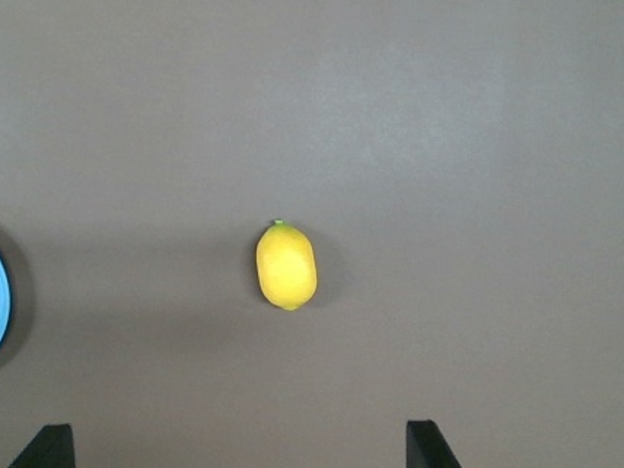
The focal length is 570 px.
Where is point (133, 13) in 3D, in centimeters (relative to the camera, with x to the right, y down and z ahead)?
(-18.8, -23.2, 57.7)

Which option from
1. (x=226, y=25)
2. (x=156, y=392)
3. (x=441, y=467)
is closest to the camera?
(x=441, y=467)

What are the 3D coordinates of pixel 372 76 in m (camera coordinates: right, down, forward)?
(0.063, -0.165, 0.593)

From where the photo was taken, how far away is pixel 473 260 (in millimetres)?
617

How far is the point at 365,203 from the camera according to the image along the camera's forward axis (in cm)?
60.7

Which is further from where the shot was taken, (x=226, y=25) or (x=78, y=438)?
(x=78, y=438)

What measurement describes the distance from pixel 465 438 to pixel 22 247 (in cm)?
53.2

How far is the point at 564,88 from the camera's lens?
600 mm

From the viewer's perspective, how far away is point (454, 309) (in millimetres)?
621

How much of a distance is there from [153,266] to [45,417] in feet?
0.704

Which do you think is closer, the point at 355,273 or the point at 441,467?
the point at 441,467

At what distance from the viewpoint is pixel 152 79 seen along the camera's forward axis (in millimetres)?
585

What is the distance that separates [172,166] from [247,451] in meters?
0.326

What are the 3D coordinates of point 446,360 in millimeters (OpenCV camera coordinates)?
(146, 138, 627)

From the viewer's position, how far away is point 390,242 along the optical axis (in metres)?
0.612

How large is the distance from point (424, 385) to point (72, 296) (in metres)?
0.400

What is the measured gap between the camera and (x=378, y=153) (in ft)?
1.974

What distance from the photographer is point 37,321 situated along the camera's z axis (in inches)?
23.93

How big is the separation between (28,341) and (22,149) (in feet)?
0.698

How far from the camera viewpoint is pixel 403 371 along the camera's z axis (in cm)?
62.7

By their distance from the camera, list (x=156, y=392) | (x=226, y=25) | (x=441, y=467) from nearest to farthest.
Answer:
(x=441, y=467), (x=226, y=25), (x=156, y=392)

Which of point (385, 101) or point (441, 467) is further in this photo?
point (385, 101)

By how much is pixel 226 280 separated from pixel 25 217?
0.755ft
